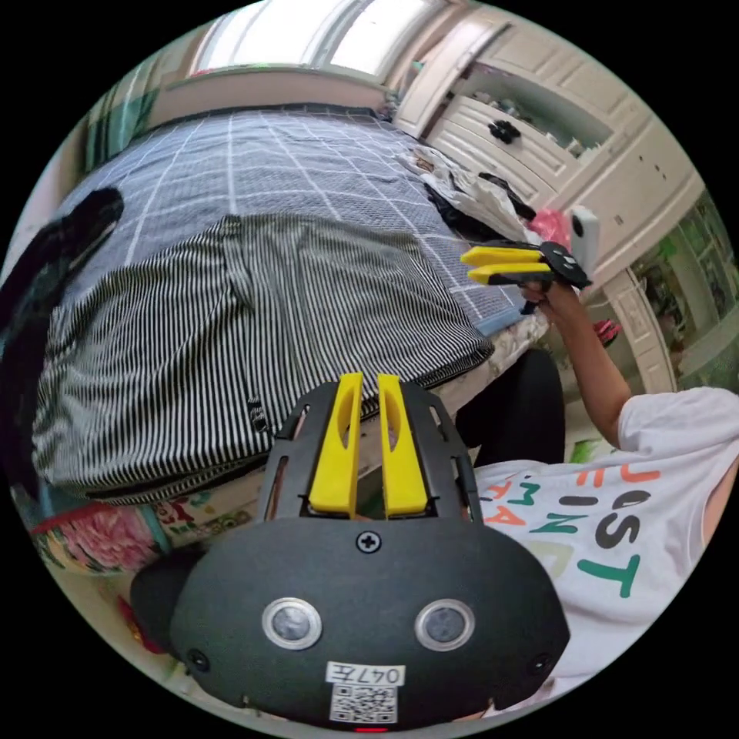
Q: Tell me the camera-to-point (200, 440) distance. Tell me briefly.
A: About 136 millimetres from the camera.
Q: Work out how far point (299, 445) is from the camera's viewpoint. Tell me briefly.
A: Depth: 78 millimetres.
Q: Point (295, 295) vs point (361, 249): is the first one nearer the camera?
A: Yes.
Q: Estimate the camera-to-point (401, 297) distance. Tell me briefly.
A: 280 millimetres from the camera.
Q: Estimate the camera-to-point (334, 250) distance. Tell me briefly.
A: That's 275 millimetres.
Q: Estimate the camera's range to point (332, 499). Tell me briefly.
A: 62 millimetres.
